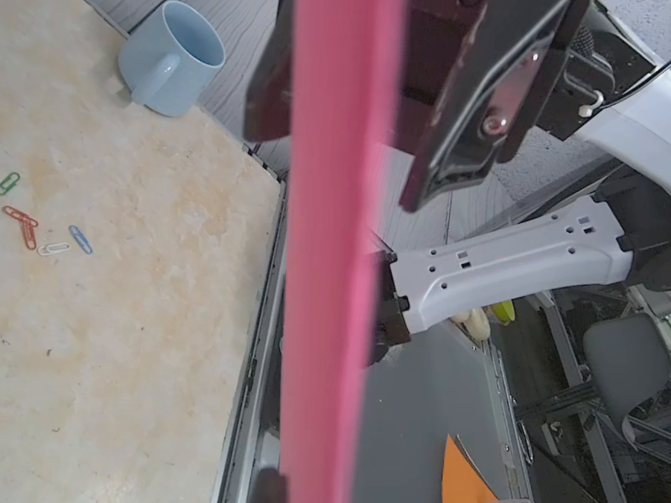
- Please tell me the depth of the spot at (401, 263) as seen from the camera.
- about 0.482 meters
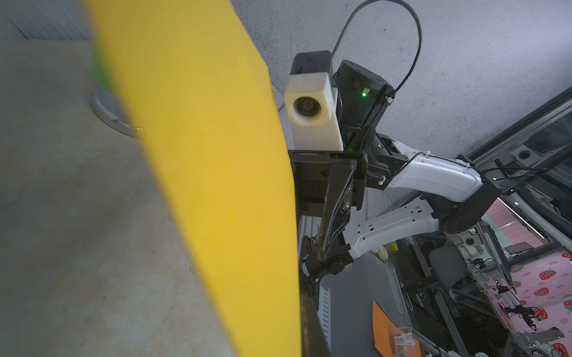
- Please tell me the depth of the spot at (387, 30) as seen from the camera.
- about 0.522 meters
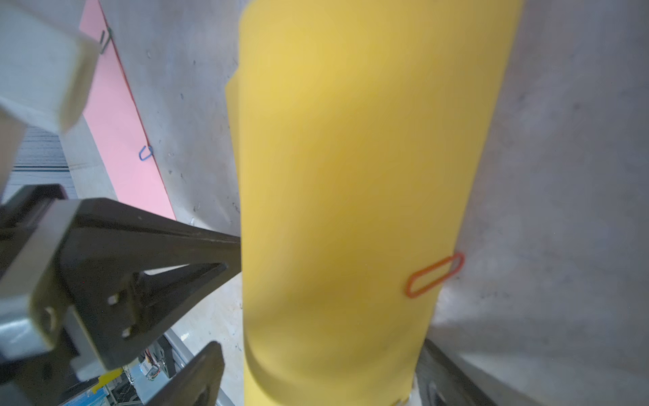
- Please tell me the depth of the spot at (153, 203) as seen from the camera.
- about 0.223 meters
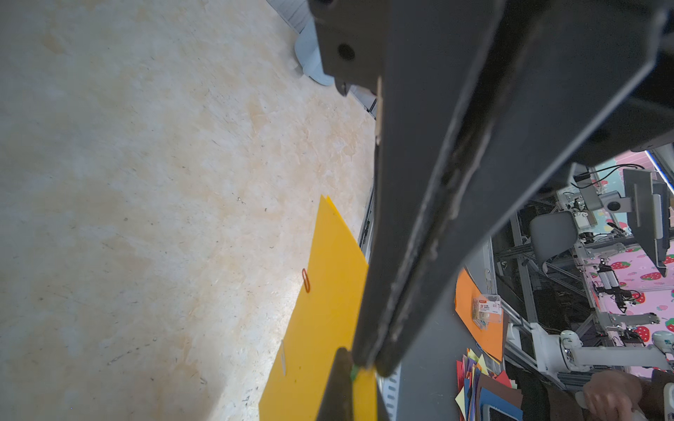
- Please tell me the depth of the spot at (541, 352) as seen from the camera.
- about 0.795 meters
